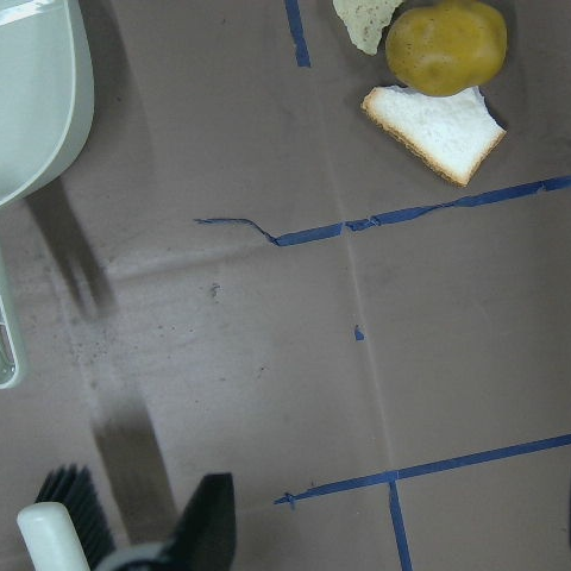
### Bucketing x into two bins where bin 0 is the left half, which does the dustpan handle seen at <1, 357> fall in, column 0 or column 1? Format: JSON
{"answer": "column 0"}

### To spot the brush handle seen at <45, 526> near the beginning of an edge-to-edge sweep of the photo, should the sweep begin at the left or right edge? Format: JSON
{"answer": "left"}

